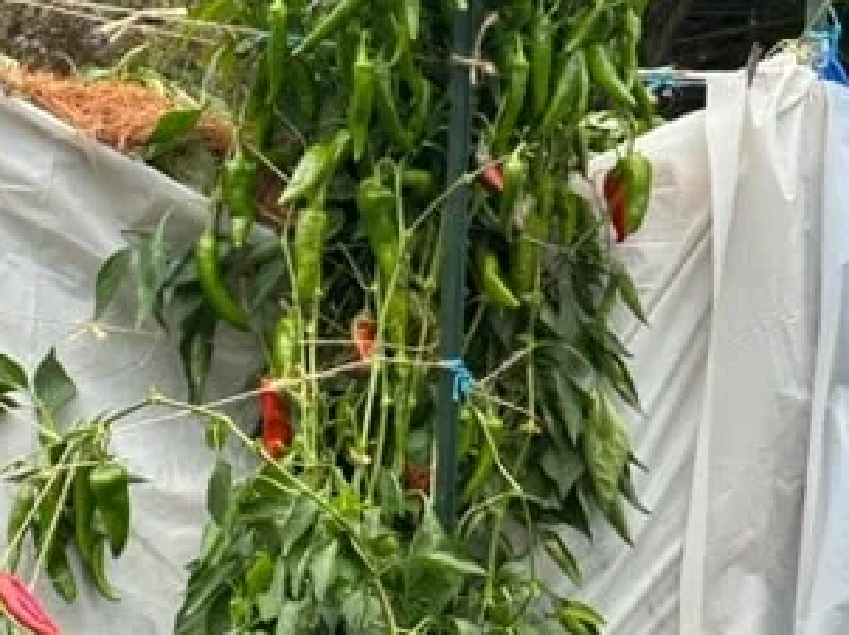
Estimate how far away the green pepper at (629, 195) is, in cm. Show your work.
Edge pixels: (633, 151), (630, 235)
Real span ~ 13.2 cm
Span in pixels = sqrt((633 - 630)**2 + (235 - 151)**2) = 84 px
Focal length ~ 1650 px
Distance = focal length * real span / span in pixels = 1650 * 13.2 / 84 = 259.3 cm
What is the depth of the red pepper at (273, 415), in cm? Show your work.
Edge pixels: (273, 382), (274, 458)
Real span ~ 11.1 cm
Span in pixels = sqrt((274 - 273)**2 + (458 - 382)**2) = 76 px
Distance = focal length * real span / span in pixels = 1650 * 11.1 / 76 = 241.0 cm
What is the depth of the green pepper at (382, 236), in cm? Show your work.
Edge pixels: (366, 178), (389, 281)
Real span ~ 15.0 cm
Span in pixels = sqrt((389 - 366)**2 + (281 - 178)**2) = 106 px
Distance = focal length * real span / span in pixels = 1650 * 15.0 / 106 = 233.5 cm
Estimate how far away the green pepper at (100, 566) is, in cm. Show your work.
Edge pixels: (99, 538), (102, 598)
Real span ~ 8.6 cm
Span in pixels = sqrt((102 - 99)**2 + (598 - 538)**2) = 60 px
Distance = focal length * real span / span in pixels = 1650 * 8.6 / 60 = 236.5 cm
